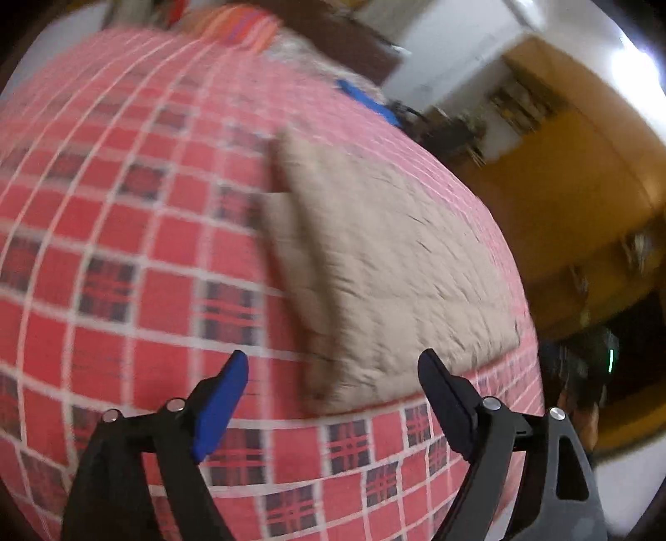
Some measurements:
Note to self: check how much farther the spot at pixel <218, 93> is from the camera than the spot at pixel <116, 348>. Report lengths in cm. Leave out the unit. 15.4
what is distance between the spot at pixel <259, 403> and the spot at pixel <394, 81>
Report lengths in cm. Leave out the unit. 302.8
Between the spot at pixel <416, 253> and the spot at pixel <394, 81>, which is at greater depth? spot at pixel <394, 81>
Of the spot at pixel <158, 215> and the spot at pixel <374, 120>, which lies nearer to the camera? spot at pixel <158, 215>
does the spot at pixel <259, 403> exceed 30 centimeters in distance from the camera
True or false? False
